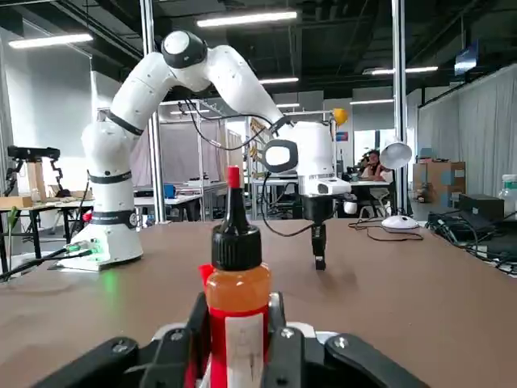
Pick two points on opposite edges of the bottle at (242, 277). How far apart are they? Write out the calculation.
True size ≈ 2.5 cm
Endpoints: (208, 277), (270, 277)
Size in the image = 270 − 208 = 62 px
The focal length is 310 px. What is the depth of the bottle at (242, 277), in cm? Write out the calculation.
Distance = focal length × true size ÷ size in the image = 310 × 2.5 ÷ 62 = 12.5 cm
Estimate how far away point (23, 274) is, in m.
0.832
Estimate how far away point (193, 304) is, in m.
0.607
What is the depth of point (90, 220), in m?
0.875
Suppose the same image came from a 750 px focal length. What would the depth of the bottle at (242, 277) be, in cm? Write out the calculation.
Distance = focal length × true size ÷ size in the image = 750 × 2.5 ÷ 62 = 30.2 cm
